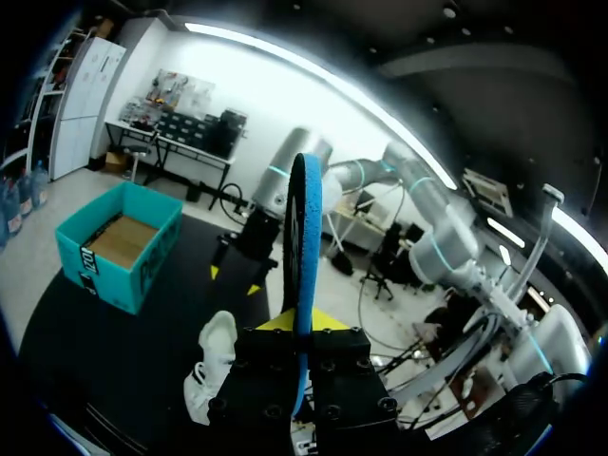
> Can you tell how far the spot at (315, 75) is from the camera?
7.9 feet
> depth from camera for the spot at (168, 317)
1.3 feet
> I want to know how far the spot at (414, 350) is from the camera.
3.6 feet
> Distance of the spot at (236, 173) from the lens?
9.4 feet
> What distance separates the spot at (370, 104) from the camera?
8.2 feet
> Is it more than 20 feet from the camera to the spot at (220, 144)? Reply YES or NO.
NO
